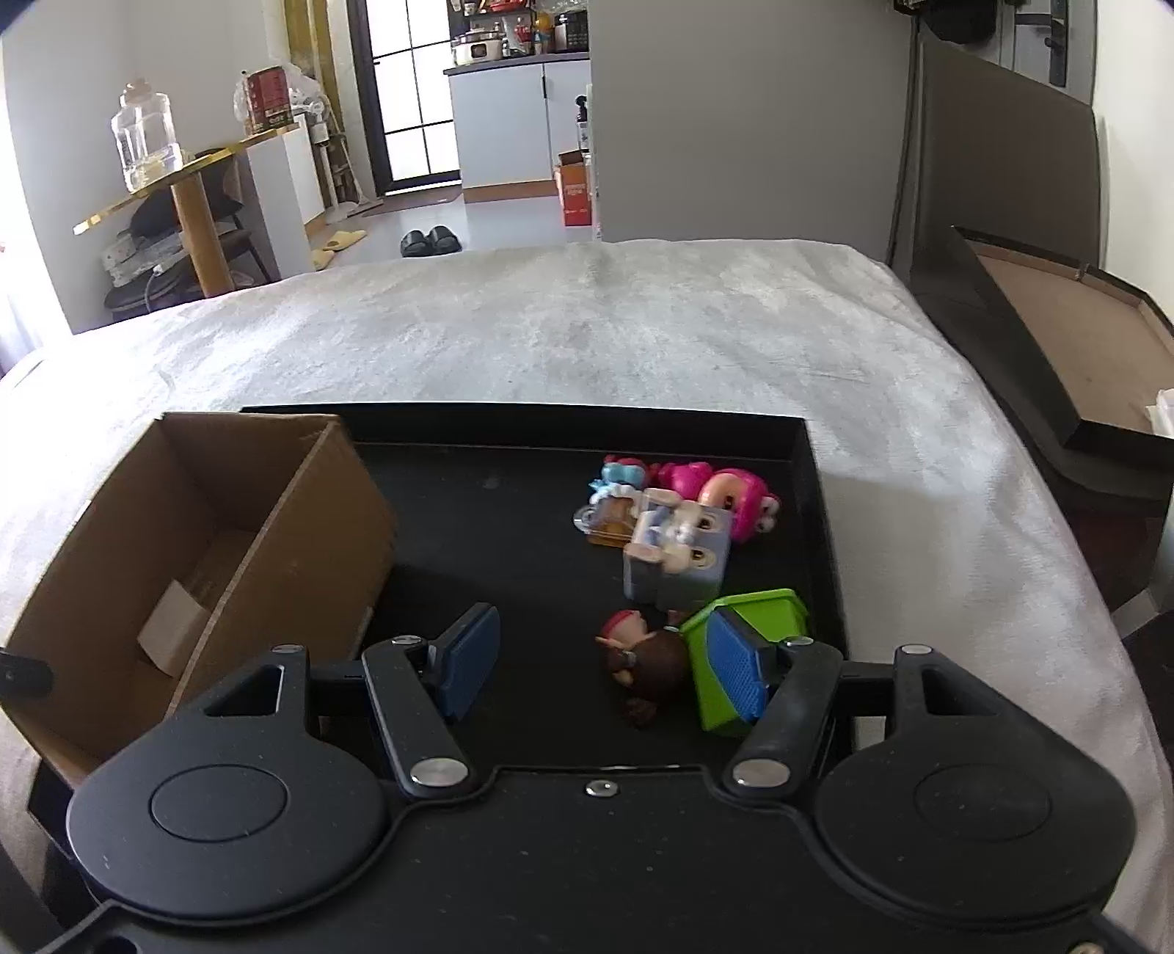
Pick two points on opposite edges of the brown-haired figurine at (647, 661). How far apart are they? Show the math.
Actual size: about 3.4 cm
Edge pixels: (612, 676), (685, 646)
Size in the image = sqrt((685 - 612)^2 + (676 - 646)^2) = 79 px
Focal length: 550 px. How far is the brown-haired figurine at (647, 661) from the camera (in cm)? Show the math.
Depth = focal length * actual size / size in the image = 550 * 3.4 / 79 = 23.7 cm
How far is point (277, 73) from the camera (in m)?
0.72
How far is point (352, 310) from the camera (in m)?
0.57
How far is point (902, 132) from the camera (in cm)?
115.5
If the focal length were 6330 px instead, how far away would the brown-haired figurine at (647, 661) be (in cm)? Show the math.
Depth = focal length * actual size / size in the image = 6330 * 3.4 / 79 = 272.4 cm
